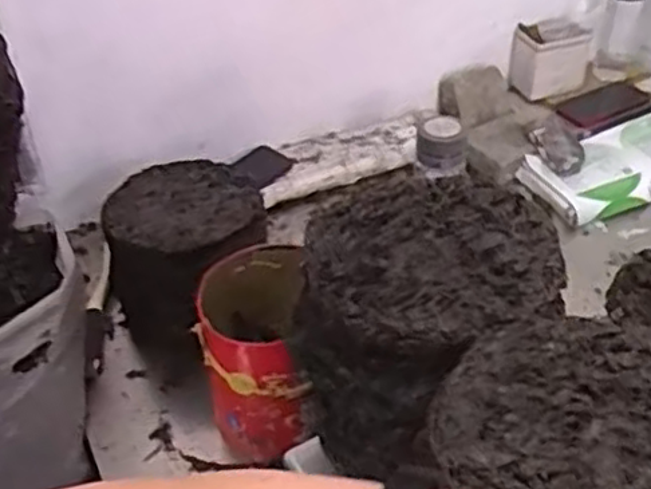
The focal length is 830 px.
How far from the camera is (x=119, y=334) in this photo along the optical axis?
1.09m

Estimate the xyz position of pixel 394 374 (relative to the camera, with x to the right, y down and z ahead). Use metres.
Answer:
(0.050, 0.095, 0.602)

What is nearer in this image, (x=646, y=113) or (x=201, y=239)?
(x=201, y=239)

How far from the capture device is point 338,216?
0.67 m

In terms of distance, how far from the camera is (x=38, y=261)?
40.91 inches

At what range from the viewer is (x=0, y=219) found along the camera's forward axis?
41.10 inches

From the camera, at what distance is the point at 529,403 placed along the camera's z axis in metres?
0.50

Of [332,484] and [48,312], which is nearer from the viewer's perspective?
[332,484]

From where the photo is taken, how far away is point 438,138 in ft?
3.77

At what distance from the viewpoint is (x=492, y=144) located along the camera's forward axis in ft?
4.24

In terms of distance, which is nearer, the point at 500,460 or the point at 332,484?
the point at 332,484

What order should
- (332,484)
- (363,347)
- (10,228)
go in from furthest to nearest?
(10,228)
(363,347)
(332,484)

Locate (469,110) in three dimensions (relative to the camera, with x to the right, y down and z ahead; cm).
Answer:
(23.6, -21.9, 136.6)

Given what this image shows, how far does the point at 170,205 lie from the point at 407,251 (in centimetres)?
45.3

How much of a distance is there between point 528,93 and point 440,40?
0.587ft

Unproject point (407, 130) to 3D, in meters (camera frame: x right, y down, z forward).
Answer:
(0.133, -0.182, 1.342)

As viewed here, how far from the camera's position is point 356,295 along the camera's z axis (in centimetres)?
60.2

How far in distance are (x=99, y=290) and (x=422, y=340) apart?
686mm

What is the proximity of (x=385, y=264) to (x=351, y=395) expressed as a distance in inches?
4.18

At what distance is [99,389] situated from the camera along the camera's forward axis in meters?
1.01

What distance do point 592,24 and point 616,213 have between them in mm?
384

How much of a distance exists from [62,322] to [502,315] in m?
0.56

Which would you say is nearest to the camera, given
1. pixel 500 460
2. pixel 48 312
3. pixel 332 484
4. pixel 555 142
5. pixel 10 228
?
pixel 332 484
